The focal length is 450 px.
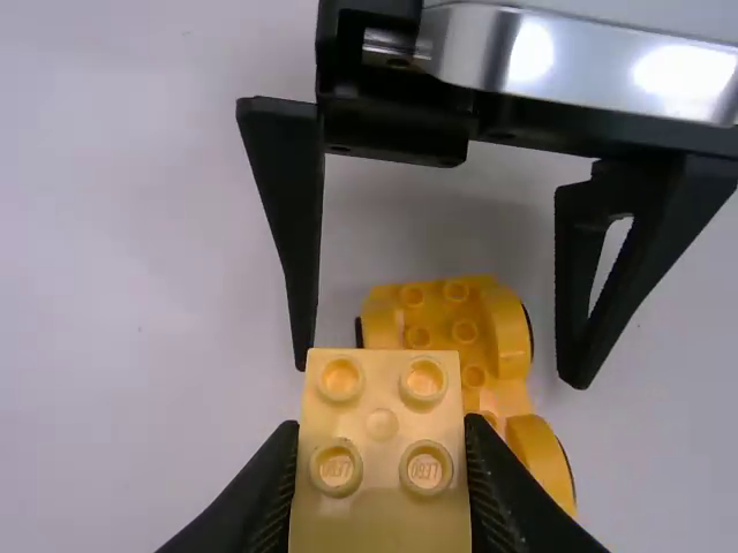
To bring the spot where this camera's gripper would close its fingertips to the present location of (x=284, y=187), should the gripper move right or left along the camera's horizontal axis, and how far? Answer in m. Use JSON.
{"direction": "left", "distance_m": 0.025}

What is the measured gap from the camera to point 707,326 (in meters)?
0.181

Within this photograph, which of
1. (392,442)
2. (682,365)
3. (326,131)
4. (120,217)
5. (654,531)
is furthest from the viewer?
(120,217)

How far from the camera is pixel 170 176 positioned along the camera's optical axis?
0.223 meters

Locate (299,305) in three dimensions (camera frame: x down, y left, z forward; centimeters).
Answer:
(0.7, 2.4, 13.4)

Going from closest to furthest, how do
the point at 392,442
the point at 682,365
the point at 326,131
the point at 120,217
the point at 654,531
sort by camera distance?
the point at 392,442, the point at 326,131, the point at 654,531, the point at 682,365, the point at 120,217

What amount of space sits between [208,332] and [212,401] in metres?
0.029

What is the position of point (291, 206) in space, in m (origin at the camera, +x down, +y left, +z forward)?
(-0.020, 0.023, 0.119)

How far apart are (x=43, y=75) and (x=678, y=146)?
321 mm

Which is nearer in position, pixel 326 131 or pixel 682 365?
pixel 326 131

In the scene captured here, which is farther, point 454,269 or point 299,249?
point 454,269

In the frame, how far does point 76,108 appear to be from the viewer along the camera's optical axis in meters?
0.247

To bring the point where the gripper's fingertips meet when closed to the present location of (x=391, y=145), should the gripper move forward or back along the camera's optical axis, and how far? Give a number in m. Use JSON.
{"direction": "forward", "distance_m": 0.032}

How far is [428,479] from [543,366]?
10.8cm

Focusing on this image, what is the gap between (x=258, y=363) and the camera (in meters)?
0.179

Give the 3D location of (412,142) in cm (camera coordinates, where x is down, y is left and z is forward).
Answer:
(-3.9, -0.9, 12.6)

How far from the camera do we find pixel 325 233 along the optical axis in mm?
205

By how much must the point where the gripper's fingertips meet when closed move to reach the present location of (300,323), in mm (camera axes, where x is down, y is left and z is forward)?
(-22, 24, 42)

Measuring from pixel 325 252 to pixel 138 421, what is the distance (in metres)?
0.099

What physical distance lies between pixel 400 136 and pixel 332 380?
0.070 metres

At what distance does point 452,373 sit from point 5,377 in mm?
186

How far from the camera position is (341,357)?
9.5 cm

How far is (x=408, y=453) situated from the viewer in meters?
0.084

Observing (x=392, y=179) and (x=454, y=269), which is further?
(x=392, y=179)

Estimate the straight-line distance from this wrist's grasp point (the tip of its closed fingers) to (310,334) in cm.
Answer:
5.4

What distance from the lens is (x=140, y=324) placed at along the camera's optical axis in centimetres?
18.8

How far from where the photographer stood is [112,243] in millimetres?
206
